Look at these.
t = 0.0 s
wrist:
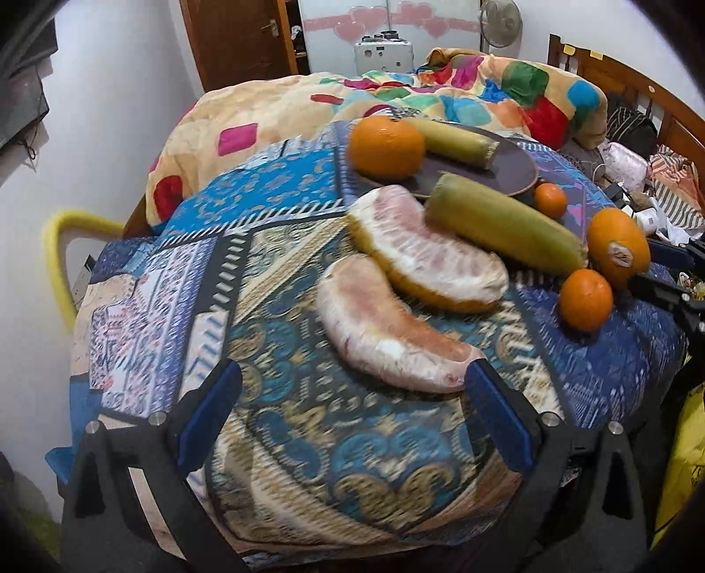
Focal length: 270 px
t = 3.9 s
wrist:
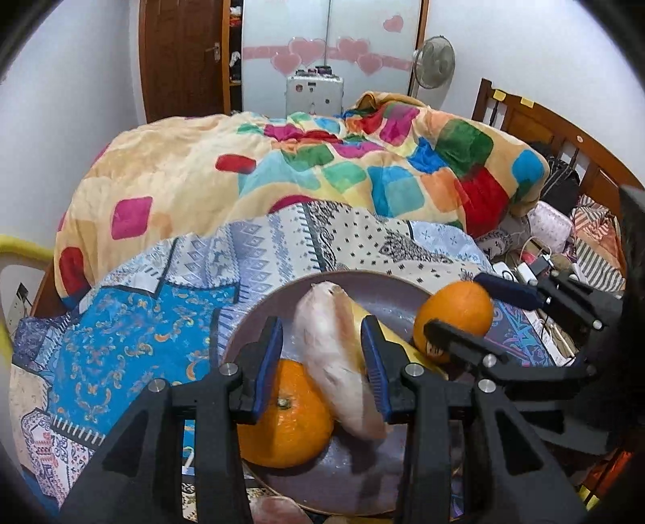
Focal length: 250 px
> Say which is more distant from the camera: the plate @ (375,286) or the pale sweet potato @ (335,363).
the plate
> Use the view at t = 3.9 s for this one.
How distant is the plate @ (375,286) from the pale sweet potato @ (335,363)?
approximately 4.4 inches
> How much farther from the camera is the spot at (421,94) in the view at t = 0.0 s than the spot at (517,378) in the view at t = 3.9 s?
17.6 inches
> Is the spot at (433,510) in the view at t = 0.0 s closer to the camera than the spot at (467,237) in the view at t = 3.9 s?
yes
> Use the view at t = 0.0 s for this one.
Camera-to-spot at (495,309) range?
approximately 5.6 inches
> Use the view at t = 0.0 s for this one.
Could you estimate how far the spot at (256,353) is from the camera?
approximately 5.7 inches
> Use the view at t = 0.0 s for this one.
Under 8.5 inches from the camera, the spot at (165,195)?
no
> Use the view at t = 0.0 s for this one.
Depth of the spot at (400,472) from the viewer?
approximately 3.7 inches
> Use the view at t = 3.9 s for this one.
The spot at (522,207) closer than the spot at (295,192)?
no
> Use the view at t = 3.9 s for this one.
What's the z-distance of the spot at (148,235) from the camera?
approximately 12.9 inches
